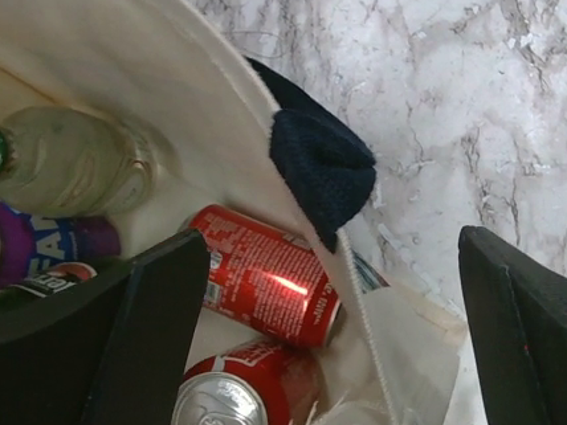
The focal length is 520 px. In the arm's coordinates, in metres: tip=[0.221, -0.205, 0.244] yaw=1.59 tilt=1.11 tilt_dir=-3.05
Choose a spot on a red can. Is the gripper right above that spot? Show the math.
Red can: at (268, 281)
Spot straight below the gripper: (332, 239)
Gap right in the picture: about -0.067 m
Gap up in the picture: about -0.007 m
Picture right, in the arm's axes = (cos(yaw), sin(yaw)) = (cos(1.59), sin(1.59)) = (-0.019, 1.000)
Picture up, in the arm's axes = (-sin(yaw), cos(yaw)) = (-1.000, -0.019)
Move = gap right * picture right + gap up * picture up = -0.067 * (-0.019, 1.000) + (-0.007) * (-1.000, -0.019) = (0.008, -0.067) m
Target = tip + move = (0.221, -0.205) + (0.008, -0.067) = (0.229, -0.272) m
Length of the move = sqrt(0.008^2 + (-0.067)^2) = 0.067 m
Lined up (within 0.02 m)? 0.067 >= 0.02, so no
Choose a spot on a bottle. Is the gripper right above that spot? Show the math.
Bottle: at (58, 162)
Spot straight below the gripper: (332, 239)
Gap right in the picture: about -0.175 m
Gap up in the picture: about 0.057 m
Picture right, in the arm's axes = (cos(yaw), sin(yaw)) = (cos(1.59), sin(1.59)) = (-0.019, 1.000)
Picture up, in the arm's axes = (-sin(yaw), cos(yaw)) = (-1.000, -0.019)
Move = gap right * picture right + gap up * picture up = -0.175 * (-0.019, 1.000) + 0.057 * (-1.000, -0.019) = (-0.054, -0.176) m
Target = tip + move = (0.221, -0.205) + (-0.054, -0.176) = (0.167, -0.381) m
Length of the move = sqrt((-0.054)^2 + (-0.176)^2) = 0.184 m
Lined up (within 0.02 m)? 0.184 >= 0.02, so no
